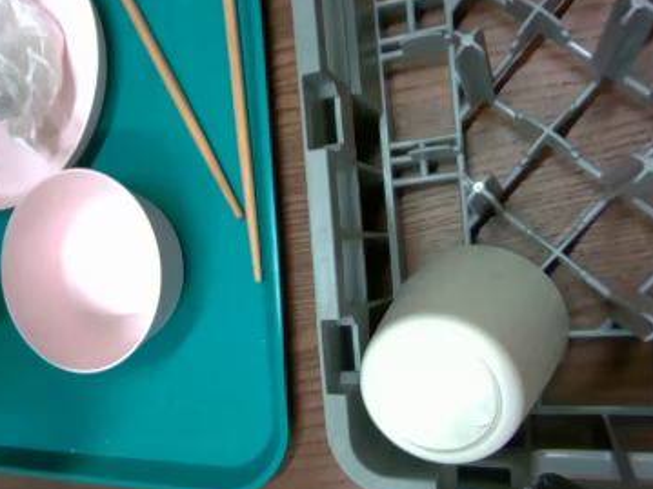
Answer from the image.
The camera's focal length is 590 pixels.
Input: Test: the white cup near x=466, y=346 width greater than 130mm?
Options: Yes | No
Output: No
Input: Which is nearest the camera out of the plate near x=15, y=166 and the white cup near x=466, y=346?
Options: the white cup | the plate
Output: the white cup
